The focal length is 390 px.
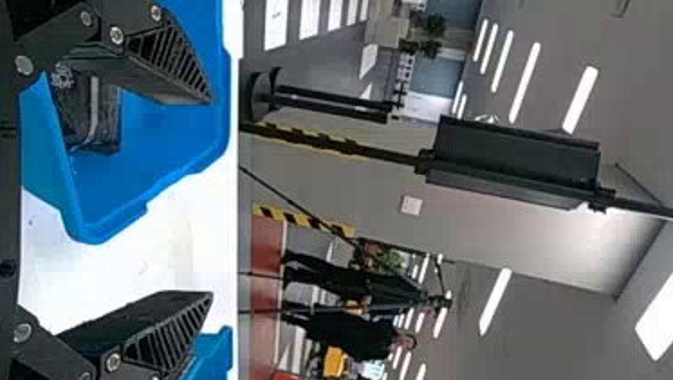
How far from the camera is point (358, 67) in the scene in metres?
6.421

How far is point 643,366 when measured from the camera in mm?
2244

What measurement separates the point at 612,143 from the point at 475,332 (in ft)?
11.215

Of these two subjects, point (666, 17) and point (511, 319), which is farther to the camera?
point (511, 319)

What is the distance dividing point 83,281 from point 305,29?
3.328 meters

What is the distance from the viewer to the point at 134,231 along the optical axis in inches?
18.48

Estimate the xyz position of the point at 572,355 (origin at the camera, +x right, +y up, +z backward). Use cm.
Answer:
(188.5, -132.7, -300.1)

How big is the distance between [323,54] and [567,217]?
283.6 centimetres

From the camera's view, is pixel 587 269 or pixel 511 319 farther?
pixel 511 319

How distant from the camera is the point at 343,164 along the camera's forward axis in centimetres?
270.6

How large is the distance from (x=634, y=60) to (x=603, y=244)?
173.8 cm

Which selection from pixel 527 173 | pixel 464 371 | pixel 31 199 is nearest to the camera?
pixel 31 199

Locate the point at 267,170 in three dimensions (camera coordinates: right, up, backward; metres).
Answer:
(-0.496, 0.143, -2.863)

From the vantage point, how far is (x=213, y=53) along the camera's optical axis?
1.421 feet

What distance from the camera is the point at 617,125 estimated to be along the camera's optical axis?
10.360 feet

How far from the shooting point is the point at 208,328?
747 millimetres

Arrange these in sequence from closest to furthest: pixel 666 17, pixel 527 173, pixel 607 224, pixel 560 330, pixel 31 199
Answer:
pixel 31 199 < pixel 527 173 < pixel 607 224 < pixel 666 17 < pixel 560 330

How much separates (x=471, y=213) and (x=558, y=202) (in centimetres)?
87.0

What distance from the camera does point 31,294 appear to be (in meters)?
0.349

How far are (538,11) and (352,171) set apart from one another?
537.6 centimetres

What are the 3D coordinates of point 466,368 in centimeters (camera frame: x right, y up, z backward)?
(189.8, -261.6, -556.4)

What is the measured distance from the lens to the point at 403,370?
25.627 feet
